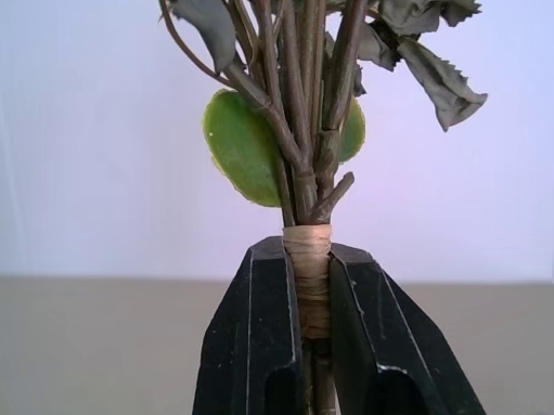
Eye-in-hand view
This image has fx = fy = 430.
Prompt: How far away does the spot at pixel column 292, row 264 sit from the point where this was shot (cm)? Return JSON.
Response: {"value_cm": 8.8}

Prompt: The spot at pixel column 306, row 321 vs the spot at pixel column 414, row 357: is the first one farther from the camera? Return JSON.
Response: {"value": true}

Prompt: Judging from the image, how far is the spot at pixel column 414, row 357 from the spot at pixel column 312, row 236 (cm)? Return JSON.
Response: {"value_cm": 3.4}

